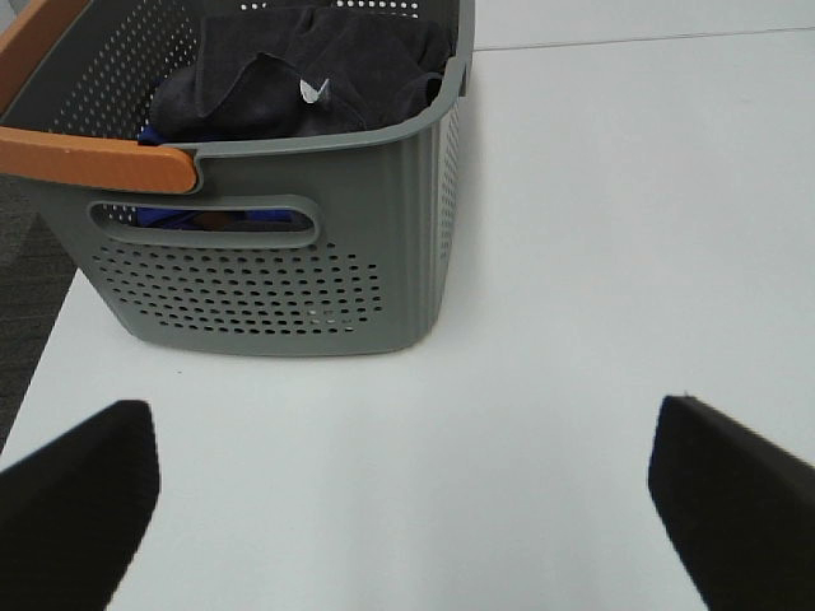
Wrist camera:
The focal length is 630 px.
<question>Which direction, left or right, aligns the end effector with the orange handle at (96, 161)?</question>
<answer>left</answer>
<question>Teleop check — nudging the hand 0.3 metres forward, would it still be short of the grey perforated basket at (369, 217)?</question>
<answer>no</answer>
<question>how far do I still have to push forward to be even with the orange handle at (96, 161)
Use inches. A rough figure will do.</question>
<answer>around 8 inches</answer>
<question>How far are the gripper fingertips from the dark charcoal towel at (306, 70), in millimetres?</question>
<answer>around 414 millimetres</answer>
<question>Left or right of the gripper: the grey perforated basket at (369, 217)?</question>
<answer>left</answer>
